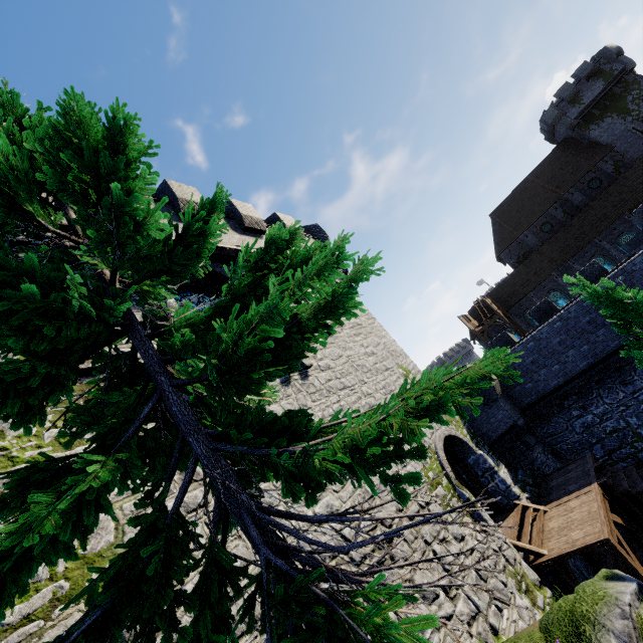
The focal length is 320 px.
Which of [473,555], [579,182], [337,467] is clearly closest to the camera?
[337,467]

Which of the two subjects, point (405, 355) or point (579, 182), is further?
point (579, 182)

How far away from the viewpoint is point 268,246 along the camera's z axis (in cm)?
350

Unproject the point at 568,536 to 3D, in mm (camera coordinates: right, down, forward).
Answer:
(7630, 6635, 9945)

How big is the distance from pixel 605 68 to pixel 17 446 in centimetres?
5402

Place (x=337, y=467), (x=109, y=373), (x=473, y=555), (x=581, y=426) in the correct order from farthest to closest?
(x=581, y=426), (x=473, y=555), (x=109, y=373), (x=337, y=467)

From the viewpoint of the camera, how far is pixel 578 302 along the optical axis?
597 inches

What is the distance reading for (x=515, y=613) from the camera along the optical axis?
7750 millimetres

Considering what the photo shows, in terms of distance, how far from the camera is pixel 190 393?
3881 mm

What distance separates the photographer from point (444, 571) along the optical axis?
25.3ft

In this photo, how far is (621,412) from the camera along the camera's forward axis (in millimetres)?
14883

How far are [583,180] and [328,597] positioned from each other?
48.7 meters

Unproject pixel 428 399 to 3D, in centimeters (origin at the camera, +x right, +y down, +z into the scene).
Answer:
(66, 48, 200)

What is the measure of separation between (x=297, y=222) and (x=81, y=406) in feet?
12.3

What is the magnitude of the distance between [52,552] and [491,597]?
9.60m

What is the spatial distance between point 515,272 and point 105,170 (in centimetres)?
4466

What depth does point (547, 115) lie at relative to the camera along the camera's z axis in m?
37.5

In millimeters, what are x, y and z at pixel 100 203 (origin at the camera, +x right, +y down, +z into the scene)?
(-2141, -1146, 3121)

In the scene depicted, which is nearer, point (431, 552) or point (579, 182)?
point (431, 552)

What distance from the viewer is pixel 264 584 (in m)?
2.18

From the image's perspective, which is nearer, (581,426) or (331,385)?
(331,385)

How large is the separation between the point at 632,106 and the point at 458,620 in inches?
1942

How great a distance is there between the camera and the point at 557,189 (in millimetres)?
37906
